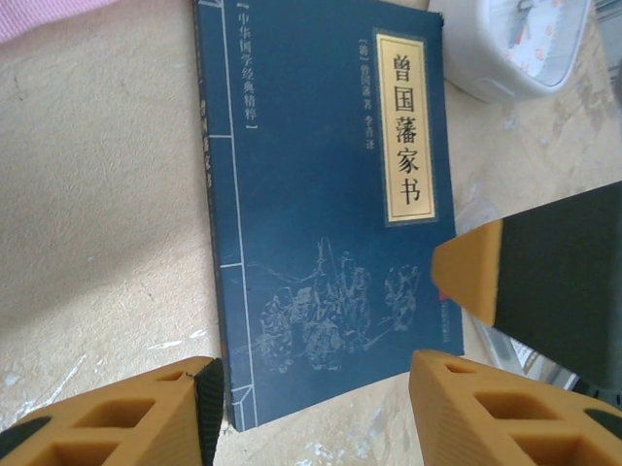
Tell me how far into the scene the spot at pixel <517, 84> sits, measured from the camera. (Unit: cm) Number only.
21.7
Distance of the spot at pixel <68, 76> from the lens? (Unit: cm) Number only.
12.5
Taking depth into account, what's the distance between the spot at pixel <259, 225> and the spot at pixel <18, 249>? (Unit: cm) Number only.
8.1
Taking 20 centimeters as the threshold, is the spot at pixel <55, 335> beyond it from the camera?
no
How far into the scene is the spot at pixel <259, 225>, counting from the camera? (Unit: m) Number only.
0.156
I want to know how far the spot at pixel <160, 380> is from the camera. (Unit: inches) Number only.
3.1
